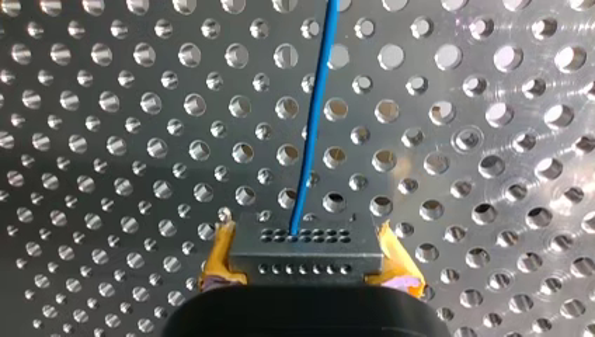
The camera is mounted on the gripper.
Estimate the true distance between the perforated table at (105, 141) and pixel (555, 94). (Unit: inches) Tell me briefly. distance from the perforated table at (105, 141) to pixel (555, 94) is roughly 7.3in
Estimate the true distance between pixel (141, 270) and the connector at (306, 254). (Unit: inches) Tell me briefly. distance from pixel (141, 270) to the connector at (306, 254) is roughly 5.3in
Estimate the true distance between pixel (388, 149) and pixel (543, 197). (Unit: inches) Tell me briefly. distance from pixel (388, 149) to pixel (543, 197) is roughly 2.4in
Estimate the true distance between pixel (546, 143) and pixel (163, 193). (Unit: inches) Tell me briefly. distance from pixel (546, 143) to pixel (163, 193) is roughly 6.4in
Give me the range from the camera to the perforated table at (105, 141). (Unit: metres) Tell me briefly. The depth of the perforated table at (105, 141) is 0.194m.
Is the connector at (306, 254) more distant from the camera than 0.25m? no
